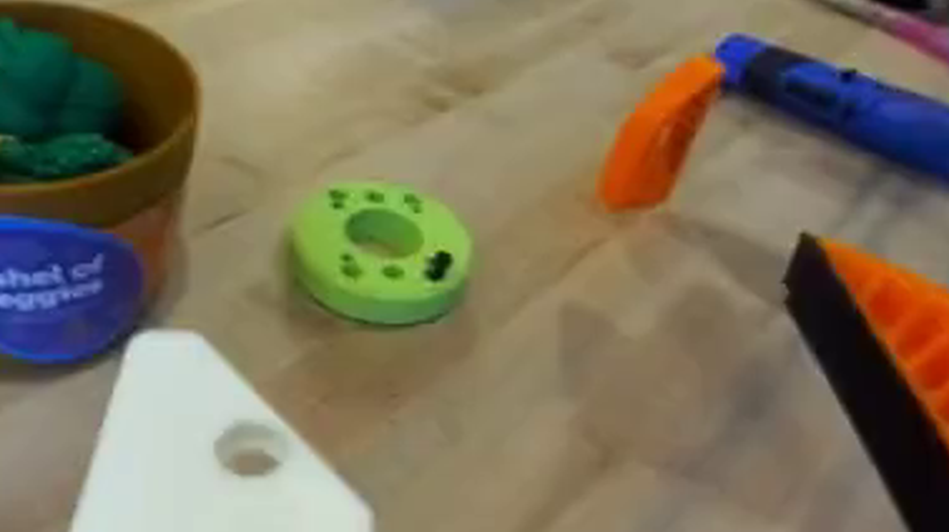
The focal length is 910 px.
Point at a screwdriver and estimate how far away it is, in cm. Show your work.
Pixel: (902, 124)
Endpoints: (869, 148), (891, 87)
Span in pixels = sqrt((891 - 869)**2 + (148 - 87)**2) = 65 px
Physical span ~ 4.3 cm
Distance from the camera = focal length * physical span / span in pixels = 910 * 4.3 / 65 = 60.2 cm
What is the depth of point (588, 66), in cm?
66.7
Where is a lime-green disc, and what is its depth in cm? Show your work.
Pixel: (382, 249)
Endpoints: (292, 254), (470, 254)
Span in pixels = 470 - 292 = 178 px
Physical span ~ 8.4 cm
Distance from the camera = focal length * physical span / span in pixels = 910 * 8.4 / 178 = 42.9 cm
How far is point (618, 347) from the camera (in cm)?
42.8
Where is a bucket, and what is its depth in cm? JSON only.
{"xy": [8, 272], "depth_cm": 31.0}
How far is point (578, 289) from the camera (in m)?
0.458
